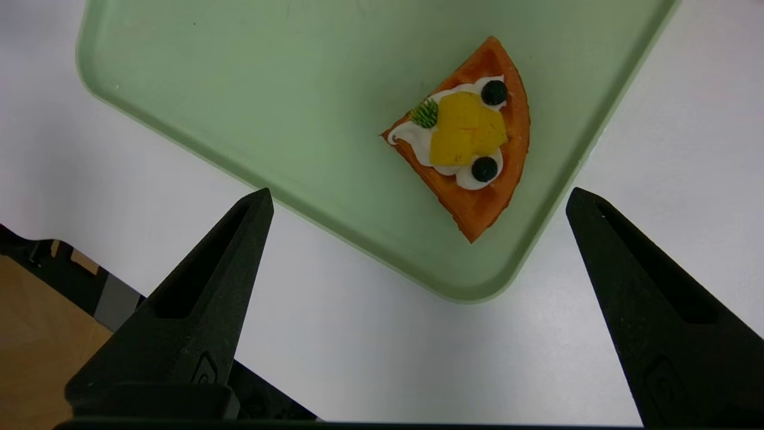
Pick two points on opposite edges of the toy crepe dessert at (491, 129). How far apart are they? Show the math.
Actual span ≈ 7.1 cm
Edge pixels: (429, 186), (526, 98)
Span in the image = sqrt((526 - 429)^2 + (186 - 98)^2) = 131 px
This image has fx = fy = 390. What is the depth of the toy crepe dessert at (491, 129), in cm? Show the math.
Distance from the camera = focal length * actual span / span in the image = 390 * 7.1 / 131 = 21.1 cm
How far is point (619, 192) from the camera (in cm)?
23.0
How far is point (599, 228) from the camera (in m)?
0.100
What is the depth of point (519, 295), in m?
0.252
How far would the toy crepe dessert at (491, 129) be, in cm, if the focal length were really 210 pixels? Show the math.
Distance from the camera = focal length * actual span / span in the image = 210 * 7.1 / 131 = 11.4 cm
